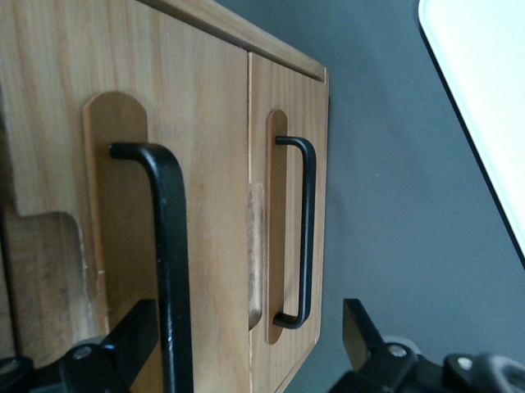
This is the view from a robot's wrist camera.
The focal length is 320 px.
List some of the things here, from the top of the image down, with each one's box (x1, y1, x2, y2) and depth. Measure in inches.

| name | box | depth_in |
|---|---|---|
| wooden cabinet | [0, 0, 327, 393] | 5.0 |
| white panel | [419, 0, 525, 252] | 11.3 |

